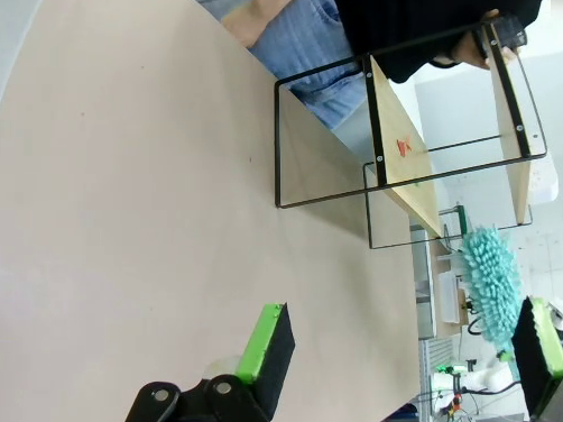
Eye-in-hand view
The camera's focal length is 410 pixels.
(1) Where along the depth axis is point [38, 92], counting from the camera? Round it.
Solution: around 28 centimetres
(2) Distance between point [390, 352] and point [38, 92] please
Round it.
Solution: around 90 centimetres
(3) Distance from camera to point [243, 324]: does it exceed 33 centimetres? (yes/no)
Solution: yes
(4) Determine the distance from point [243, 324] to point [51, 363]. Round it.
Solution: around 24 centimetres
(5) Depth ordering question: point [390, 352] in front of point [15, 383] relative to the camera? (yes/no)
Solution: no
